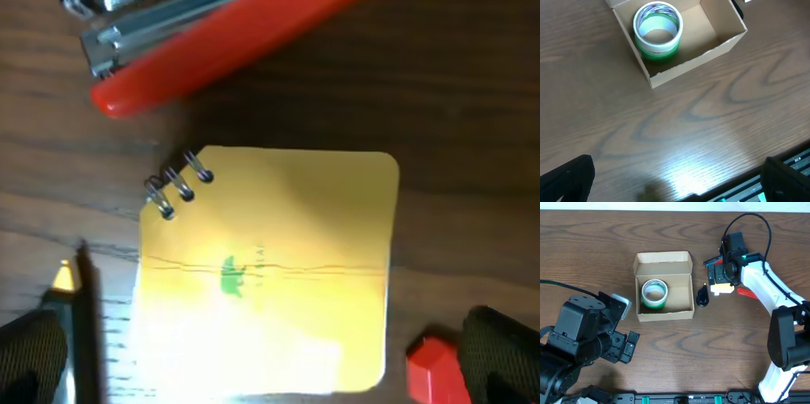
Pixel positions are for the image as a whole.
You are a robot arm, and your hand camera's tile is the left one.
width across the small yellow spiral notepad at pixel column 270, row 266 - 87 millimeters
